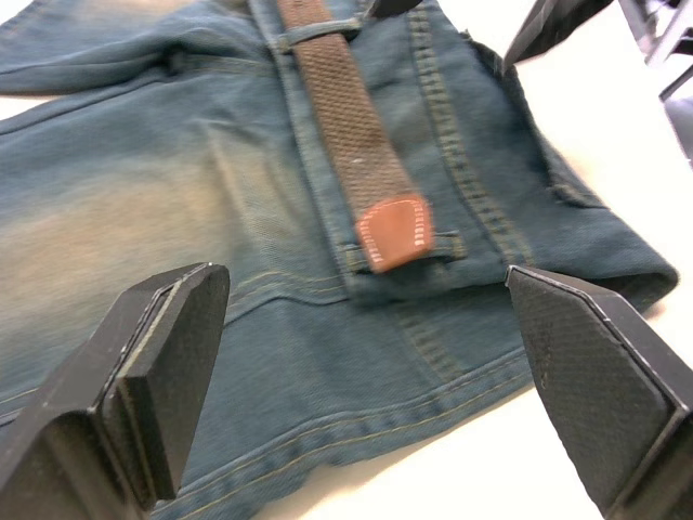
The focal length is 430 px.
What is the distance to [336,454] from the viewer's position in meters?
0.188

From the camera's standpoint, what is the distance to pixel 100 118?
0.268 m

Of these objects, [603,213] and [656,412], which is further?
[603,213]

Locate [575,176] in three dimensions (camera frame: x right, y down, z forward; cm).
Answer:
(12.6, -4.6, 23.3)

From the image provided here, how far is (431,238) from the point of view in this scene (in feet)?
0.681

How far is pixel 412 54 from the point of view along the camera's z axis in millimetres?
262

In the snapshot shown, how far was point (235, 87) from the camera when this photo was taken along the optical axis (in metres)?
0.274

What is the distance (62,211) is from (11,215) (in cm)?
2.9

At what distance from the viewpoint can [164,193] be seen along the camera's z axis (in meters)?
0.250

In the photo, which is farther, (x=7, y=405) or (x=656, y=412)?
(x=7, y=405)

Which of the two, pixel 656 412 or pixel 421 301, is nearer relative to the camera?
pixel 656 412

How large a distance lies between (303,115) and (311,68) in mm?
32

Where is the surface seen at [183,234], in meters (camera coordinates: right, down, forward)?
(-0.092, -0.014, 0.240)

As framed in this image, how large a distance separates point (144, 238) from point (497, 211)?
19.5cm

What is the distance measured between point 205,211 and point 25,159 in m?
0.122

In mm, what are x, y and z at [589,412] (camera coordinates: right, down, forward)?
(42, 27, 73)

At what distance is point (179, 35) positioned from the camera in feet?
0.895

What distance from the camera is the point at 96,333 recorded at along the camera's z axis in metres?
0.066

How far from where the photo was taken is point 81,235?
24.2 cm

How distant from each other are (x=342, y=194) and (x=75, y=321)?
0.157 metres

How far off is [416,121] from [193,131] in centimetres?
13.7
